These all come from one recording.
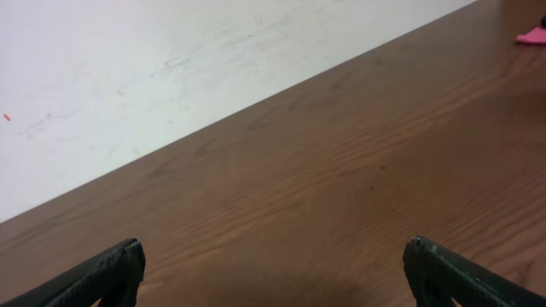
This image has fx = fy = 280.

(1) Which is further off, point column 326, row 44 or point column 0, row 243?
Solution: Point column 326, row 44.
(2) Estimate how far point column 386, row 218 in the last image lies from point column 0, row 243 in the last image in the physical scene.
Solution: About 611 mm.
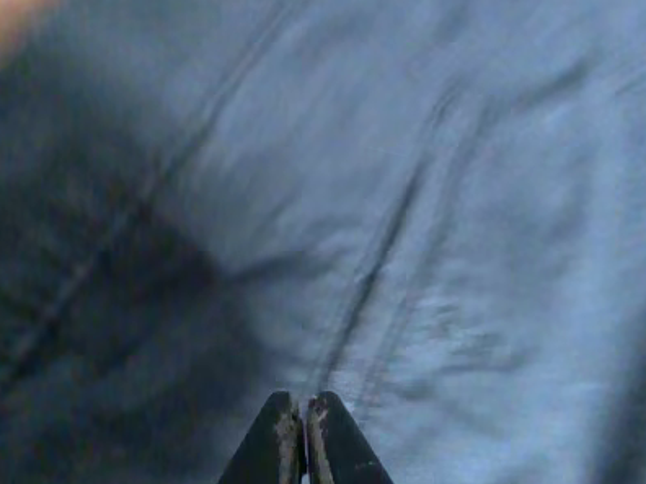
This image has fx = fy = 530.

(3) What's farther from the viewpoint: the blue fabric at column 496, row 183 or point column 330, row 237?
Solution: The blue fabric at column 496, row 183.
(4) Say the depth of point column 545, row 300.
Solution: About 175 mm.
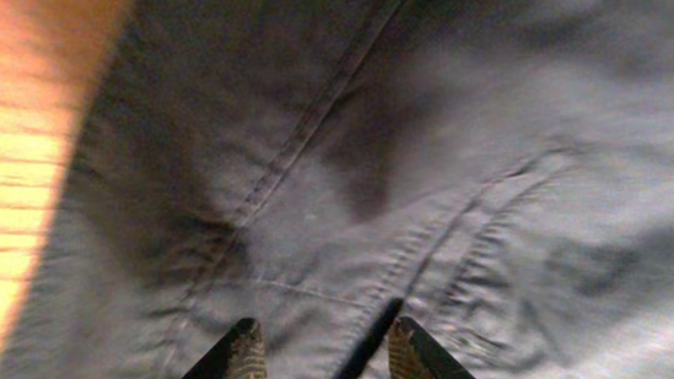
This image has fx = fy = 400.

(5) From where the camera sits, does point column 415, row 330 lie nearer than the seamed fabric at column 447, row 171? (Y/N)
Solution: Y.
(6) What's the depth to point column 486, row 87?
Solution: About 102 mm.
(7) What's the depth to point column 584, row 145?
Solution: About 117 mm.
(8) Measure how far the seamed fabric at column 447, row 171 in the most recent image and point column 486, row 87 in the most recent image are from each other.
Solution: About 24 mm.
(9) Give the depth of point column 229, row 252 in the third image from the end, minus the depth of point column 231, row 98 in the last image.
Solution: 217 mm.
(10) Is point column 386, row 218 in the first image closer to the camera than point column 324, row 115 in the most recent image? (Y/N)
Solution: N.
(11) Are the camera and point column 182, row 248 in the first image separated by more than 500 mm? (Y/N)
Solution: N.
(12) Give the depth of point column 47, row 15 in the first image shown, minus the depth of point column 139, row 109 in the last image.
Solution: 355 mm.
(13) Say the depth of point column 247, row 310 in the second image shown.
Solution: About 131 mm.
